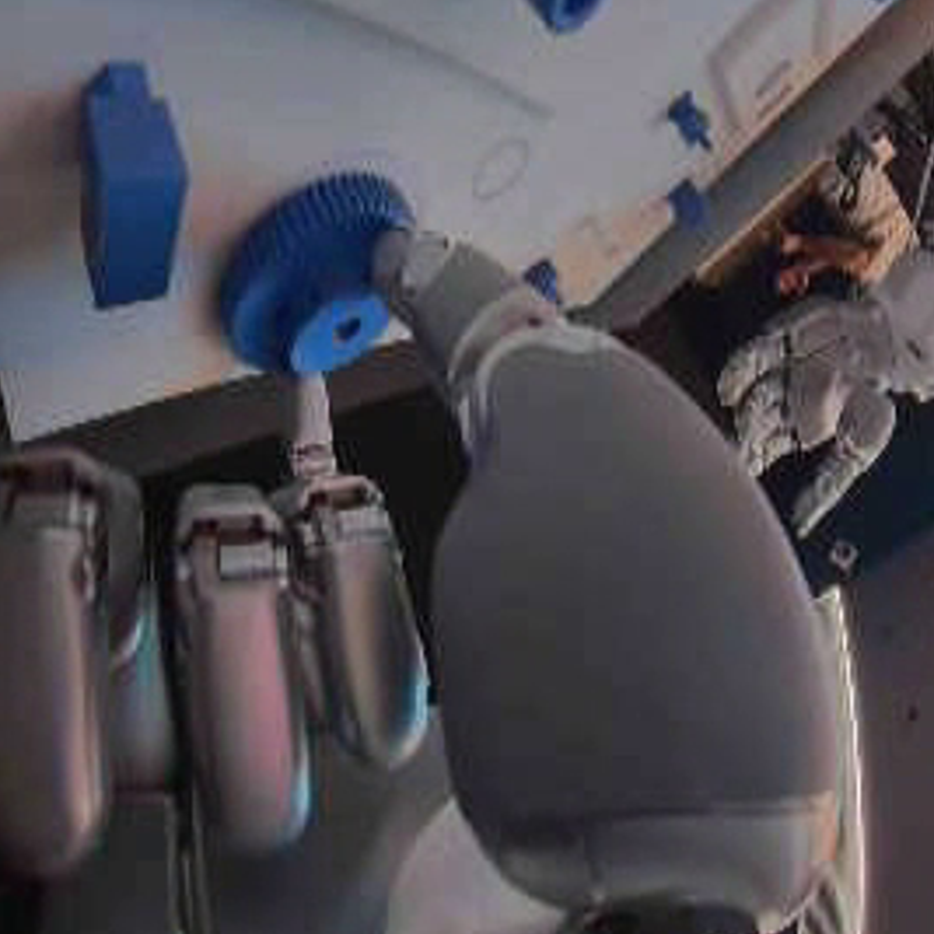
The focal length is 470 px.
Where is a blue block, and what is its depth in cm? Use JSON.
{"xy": [134, 180], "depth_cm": 5.2}
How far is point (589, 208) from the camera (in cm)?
22.4
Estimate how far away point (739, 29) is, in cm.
14.3
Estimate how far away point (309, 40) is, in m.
0.076
